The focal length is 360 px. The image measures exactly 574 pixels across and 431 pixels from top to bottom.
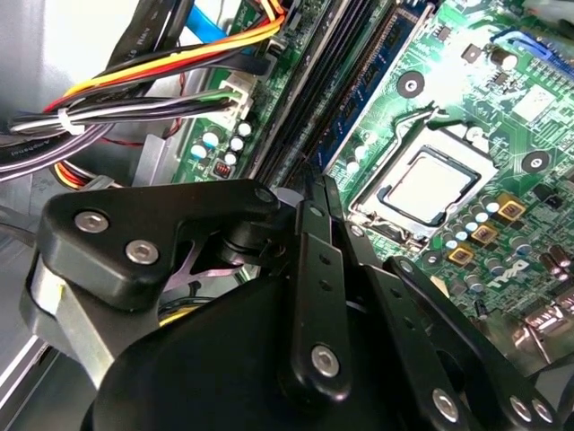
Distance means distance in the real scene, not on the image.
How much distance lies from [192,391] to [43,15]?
0.198m

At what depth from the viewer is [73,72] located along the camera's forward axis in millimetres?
185

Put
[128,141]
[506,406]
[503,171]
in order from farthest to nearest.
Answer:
[128,141] → [503,171] → [506,406]

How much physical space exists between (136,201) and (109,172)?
14.8 cm

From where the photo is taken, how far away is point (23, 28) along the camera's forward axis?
175 millimetres

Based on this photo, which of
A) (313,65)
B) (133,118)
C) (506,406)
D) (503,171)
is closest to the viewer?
(506,406)

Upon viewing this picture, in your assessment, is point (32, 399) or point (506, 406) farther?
point (32, 399)

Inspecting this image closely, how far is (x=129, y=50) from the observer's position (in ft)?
0.361

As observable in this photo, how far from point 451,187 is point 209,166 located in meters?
0.126

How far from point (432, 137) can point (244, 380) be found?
144 mm

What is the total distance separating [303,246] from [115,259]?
47mm

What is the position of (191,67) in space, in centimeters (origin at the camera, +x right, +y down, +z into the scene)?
(-3.1, -4.7, 11.6)

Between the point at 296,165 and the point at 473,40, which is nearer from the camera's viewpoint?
the point at 473,40

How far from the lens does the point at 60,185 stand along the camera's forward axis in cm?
18.3

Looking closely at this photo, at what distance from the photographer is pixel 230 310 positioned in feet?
0.246

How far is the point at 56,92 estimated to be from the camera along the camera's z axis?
0.193m

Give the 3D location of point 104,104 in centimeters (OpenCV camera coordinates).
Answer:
(-6.1, -3.7, 11.9)

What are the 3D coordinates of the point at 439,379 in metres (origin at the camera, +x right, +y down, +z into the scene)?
(0.032, 0.035, 0.073)

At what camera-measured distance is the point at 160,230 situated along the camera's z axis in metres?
0.083

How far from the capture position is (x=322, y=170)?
182mm

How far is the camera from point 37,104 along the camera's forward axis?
198mm

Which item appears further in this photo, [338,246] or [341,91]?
[341,91]
